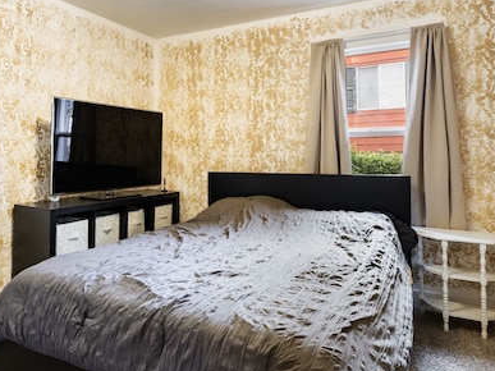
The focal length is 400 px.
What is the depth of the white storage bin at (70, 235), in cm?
290.4
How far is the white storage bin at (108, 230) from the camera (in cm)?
325.3
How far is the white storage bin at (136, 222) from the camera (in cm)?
354.5
